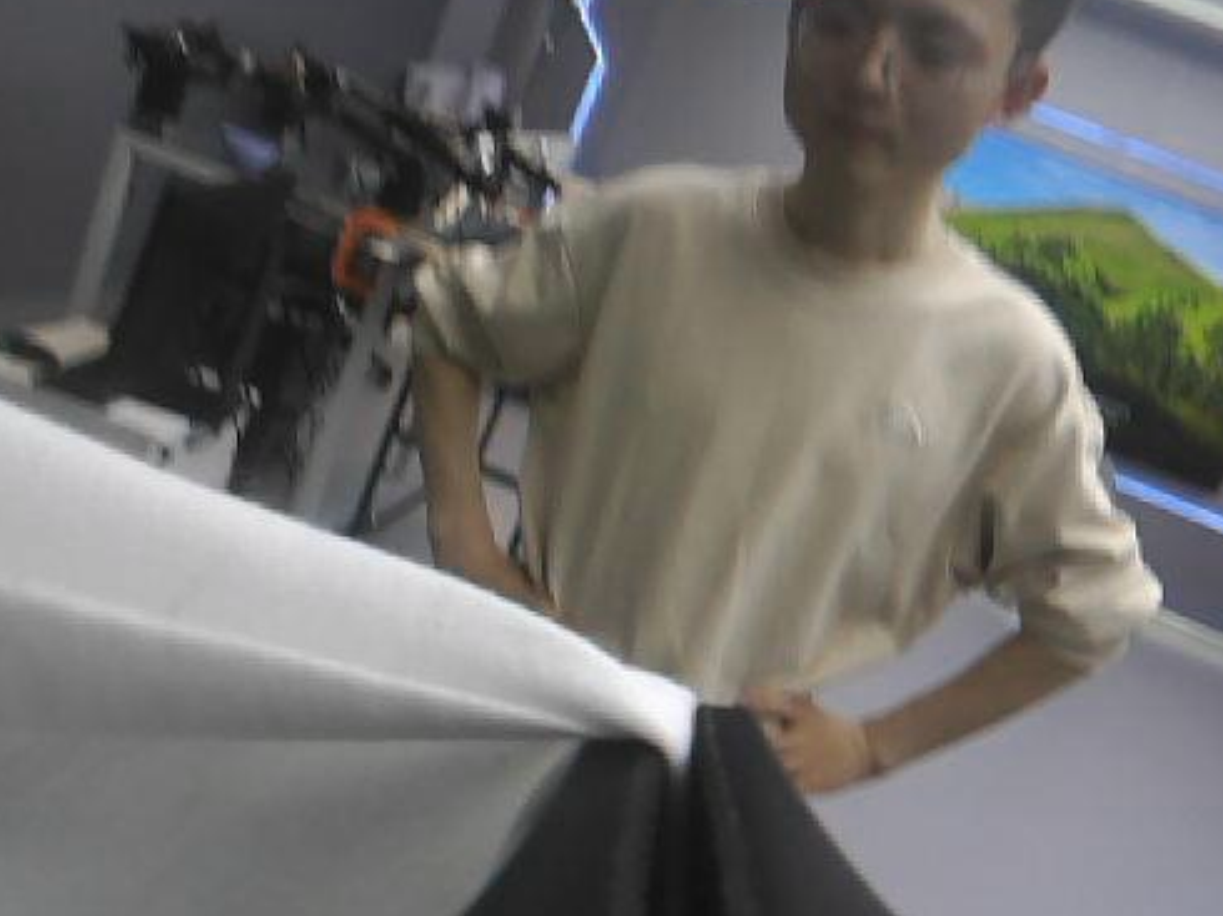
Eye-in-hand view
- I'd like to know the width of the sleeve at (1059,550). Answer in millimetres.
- Best guess: 109 millimetres.
